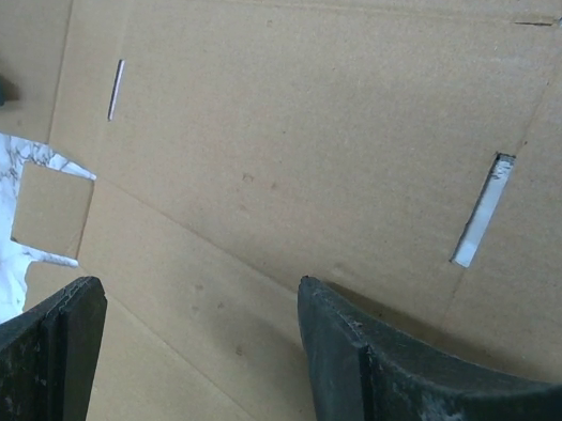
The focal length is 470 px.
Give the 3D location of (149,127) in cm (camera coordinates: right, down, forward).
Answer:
(-6.1, -3.8, 20.9)

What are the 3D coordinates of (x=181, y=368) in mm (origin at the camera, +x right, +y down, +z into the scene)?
(-42, 67, 189)

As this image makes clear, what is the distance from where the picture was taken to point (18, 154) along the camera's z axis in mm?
292

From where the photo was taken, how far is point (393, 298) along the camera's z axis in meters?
0.139

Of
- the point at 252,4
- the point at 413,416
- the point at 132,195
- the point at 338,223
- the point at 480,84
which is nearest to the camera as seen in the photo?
the point at 413,416

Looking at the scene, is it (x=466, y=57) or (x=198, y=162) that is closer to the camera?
(x=466, y=57)

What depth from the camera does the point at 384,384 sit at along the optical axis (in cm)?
7.5

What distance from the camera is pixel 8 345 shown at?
0.267ft

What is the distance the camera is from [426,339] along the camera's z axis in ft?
0.436

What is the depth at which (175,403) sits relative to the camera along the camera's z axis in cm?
19.1

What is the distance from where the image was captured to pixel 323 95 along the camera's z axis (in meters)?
0.156

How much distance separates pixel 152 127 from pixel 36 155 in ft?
0.384

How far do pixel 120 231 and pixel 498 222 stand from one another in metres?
0.163

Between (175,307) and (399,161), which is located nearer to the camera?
(399,161)

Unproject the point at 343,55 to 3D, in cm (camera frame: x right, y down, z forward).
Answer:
(1.9, -4.9, 15.2)

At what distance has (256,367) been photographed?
0.167 meters

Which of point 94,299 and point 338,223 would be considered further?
point 338,223

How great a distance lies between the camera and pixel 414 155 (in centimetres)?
13.8

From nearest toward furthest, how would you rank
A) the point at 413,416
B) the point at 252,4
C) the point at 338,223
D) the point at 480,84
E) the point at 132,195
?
the point at 413,416 → the point at 480,84 → the point at 338,223 → the point at 252,4 → the point at 132,195

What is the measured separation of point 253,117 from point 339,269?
6.5cm

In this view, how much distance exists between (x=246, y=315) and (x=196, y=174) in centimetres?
6.1

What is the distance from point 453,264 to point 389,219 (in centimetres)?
2.1
